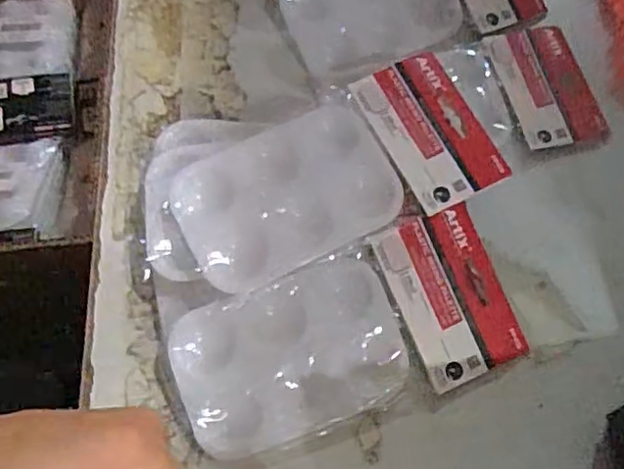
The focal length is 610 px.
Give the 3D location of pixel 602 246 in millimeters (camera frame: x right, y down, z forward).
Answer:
(189, 8, 377)

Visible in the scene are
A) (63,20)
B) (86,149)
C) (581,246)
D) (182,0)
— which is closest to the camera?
(581,246)

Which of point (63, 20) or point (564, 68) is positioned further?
point (63, 20)

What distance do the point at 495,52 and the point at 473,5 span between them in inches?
1.56

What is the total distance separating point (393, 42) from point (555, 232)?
0.589 ft

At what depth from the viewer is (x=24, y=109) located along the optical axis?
692mm

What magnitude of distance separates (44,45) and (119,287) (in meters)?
0.435

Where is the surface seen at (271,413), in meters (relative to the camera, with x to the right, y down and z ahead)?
(-0.021, 0.100, 0.346)

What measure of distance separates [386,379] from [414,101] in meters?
0.172

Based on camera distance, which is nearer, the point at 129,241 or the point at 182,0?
the point at 129,241

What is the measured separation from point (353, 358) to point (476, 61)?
0.237 m

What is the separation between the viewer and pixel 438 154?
37.3cm

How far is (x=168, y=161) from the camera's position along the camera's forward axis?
38.3 centimetres

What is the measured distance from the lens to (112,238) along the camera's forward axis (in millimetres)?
411

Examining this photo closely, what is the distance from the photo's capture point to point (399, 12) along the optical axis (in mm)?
449

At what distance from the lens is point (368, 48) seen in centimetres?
44.8

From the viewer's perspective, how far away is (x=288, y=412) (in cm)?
34.6

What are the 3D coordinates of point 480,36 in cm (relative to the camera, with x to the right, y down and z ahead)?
(12.5, -14.6, 44.5)

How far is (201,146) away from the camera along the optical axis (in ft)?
1.278

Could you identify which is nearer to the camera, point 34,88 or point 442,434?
point 442,434

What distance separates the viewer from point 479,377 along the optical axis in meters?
0.346

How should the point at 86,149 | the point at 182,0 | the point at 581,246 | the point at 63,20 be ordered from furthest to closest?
1. the point at 63,20
2. the point at 86,149
3. the point at 182,0
4. the point at 581,246

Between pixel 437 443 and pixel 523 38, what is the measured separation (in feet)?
0.967
